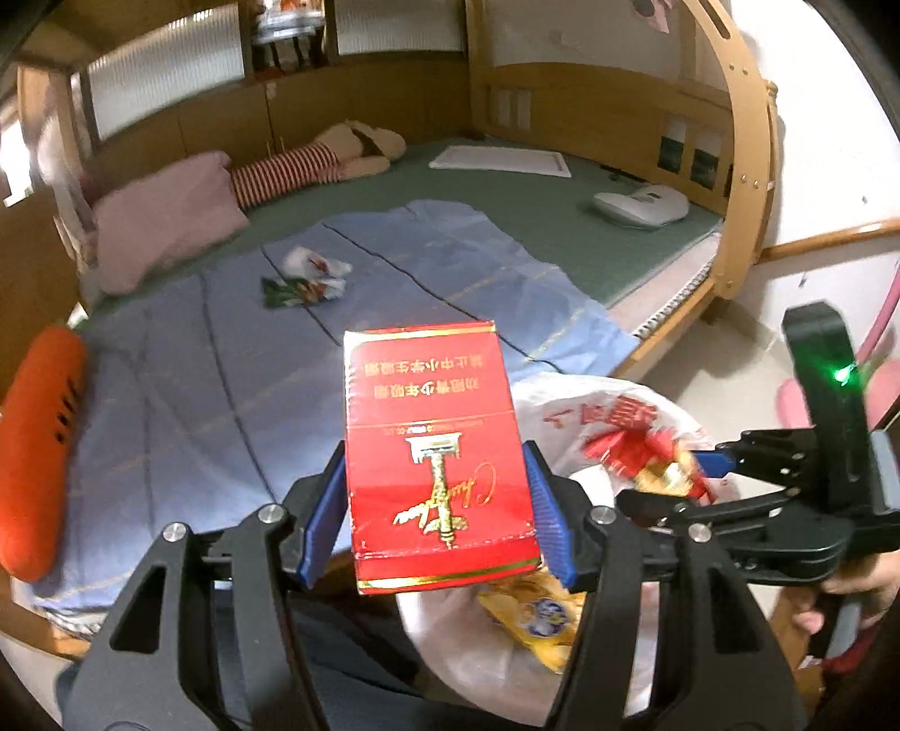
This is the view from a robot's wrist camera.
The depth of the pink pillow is 69 cm.
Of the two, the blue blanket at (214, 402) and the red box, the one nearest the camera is the red box.
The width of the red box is 6 cm.
